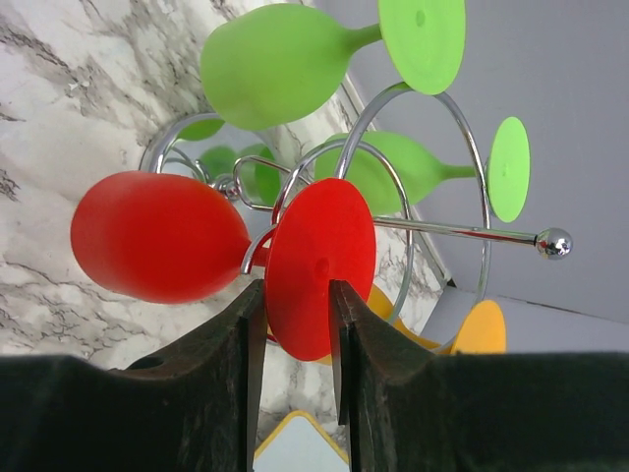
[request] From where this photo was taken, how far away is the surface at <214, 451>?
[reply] The estimated depth of the surface at <214, 451> from the camera is 6.8 cm.
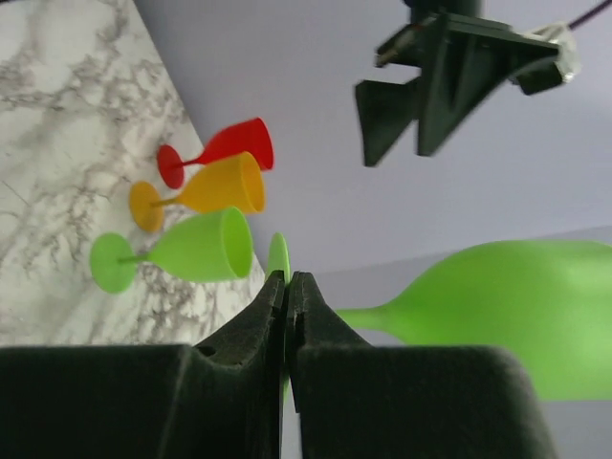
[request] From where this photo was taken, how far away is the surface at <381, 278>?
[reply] The estimated depth of the surface at <381, 278> from the camera is 94.5 cm.
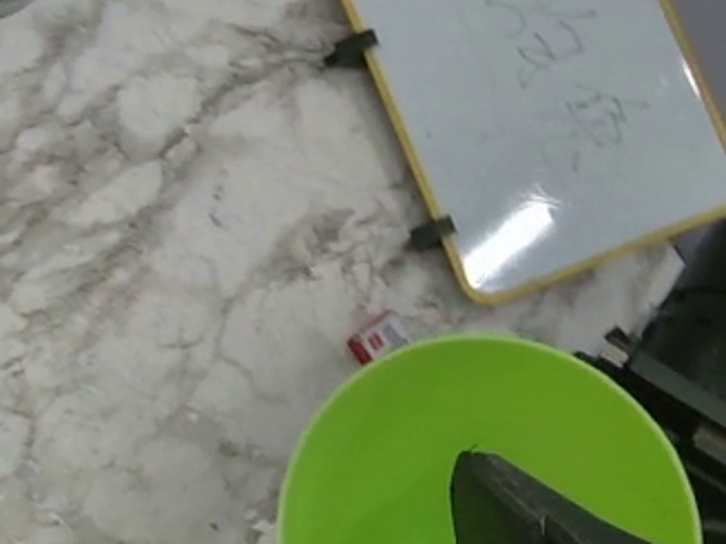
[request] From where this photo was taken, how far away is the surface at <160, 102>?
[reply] The estimated depth of the surface at <160, 102> from the camera is 57.1 cm.
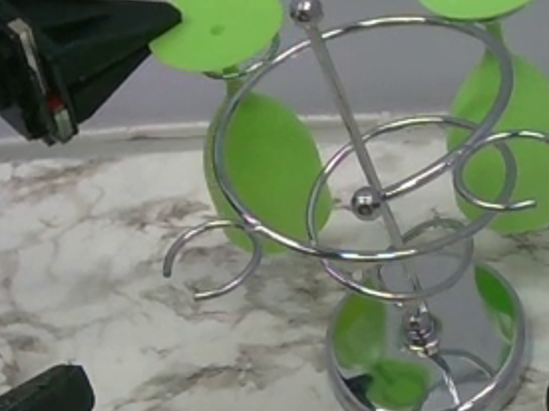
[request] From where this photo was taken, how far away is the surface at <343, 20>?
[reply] The estimated depth of the surface at <343, 20> from the camera is 66.2 cm.
